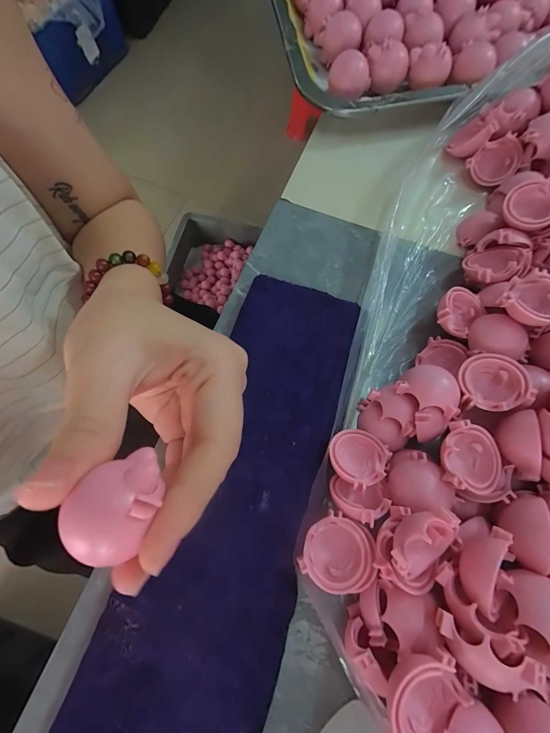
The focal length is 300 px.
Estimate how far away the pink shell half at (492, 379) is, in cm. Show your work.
Endpoints: (458, 383), (532, 384)
True size ≈ 3.7 cm
Size in pixels = √((532 - 458)² + (384 - 383)²) = 74 px
Depth = focal length × true size / size in pixels = 300 × 3.7 / 74 = 15.0 cm
